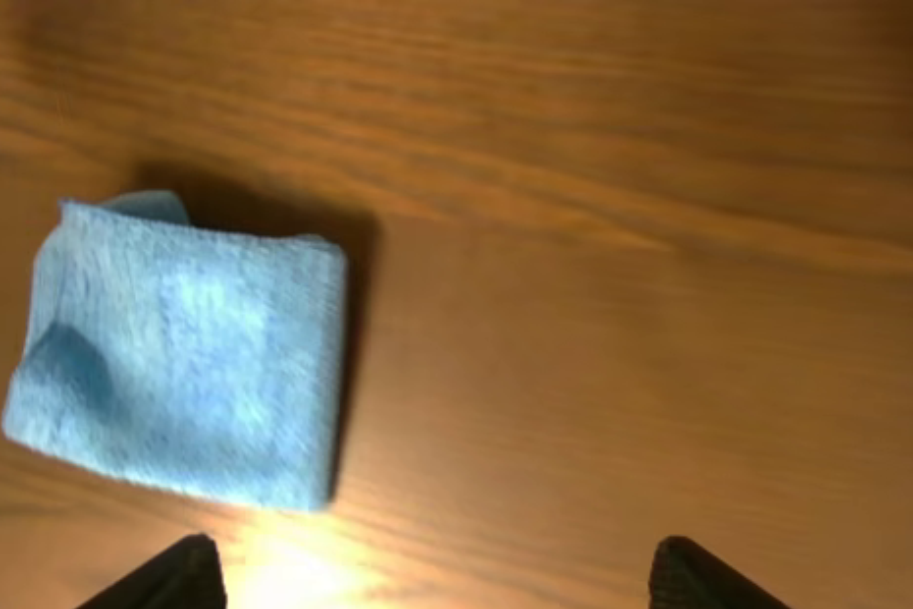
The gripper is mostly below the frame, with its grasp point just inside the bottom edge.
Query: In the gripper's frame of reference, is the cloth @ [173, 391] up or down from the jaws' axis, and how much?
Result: The gripper should go 0.074 m down.
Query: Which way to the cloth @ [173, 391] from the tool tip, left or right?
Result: It's left for the cloth @ [173, 391].
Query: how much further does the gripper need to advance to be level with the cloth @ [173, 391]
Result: 0.199 m.
